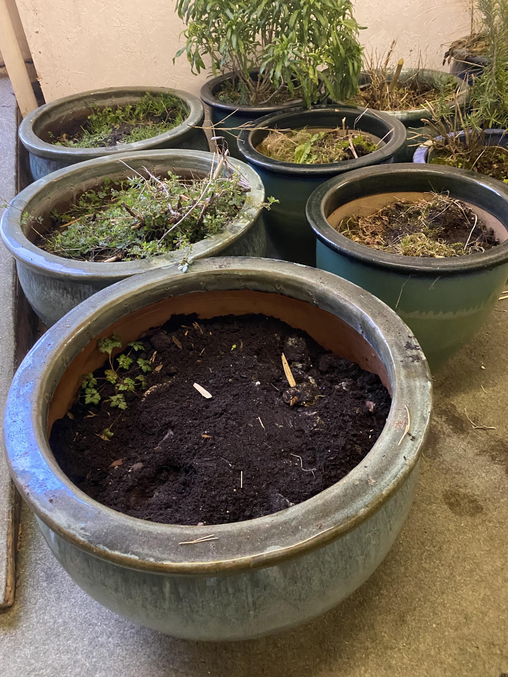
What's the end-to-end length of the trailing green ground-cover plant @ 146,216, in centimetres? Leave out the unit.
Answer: 42.2
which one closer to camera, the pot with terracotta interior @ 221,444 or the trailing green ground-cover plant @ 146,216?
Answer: pot with terracotta interior
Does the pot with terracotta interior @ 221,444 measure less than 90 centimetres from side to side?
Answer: Yes
